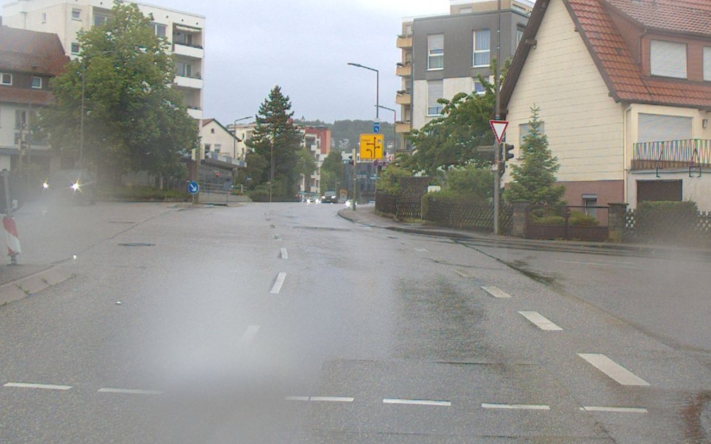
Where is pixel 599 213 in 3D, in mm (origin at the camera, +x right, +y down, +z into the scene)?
(8370, -271, 33256)

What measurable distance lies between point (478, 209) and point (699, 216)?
8100mm

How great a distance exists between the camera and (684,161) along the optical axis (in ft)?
108

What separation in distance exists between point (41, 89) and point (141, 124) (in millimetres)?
12365

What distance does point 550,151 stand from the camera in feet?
118

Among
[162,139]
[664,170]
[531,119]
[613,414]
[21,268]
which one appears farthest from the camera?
[162,139]

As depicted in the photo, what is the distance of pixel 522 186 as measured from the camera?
31606 mm

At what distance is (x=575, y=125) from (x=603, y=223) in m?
3.70

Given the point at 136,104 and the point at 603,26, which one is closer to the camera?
the point at 603,26

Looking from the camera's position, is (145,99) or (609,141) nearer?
(609,141)

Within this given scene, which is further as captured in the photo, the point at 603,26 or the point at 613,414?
the point at 603,26

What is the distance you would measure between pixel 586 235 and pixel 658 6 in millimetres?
11447

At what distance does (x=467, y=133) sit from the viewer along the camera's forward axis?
136 ft

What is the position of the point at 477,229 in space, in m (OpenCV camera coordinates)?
(4.08, 0.24, 32.67)

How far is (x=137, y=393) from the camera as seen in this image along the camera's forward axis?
7.39 meters

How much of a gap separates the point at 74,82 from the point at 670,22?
50.9m

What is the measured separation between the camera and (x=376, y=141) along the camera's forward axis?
205 feet

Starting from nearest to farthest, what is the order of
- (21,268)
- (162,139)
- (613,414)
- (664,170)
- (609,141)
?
(613,414)
(21,268)
(664,170)
(609,141)
(162,139)

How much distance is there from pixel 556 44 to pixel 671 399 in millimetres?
29693

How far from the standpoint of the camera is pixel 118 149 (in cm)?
7199

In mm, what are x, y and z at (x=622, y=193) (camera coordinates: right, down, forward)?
(8880, -885, 32137)

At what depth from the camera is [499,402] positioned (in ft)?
23.8

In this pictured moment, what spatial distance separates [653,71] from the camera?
33130mm
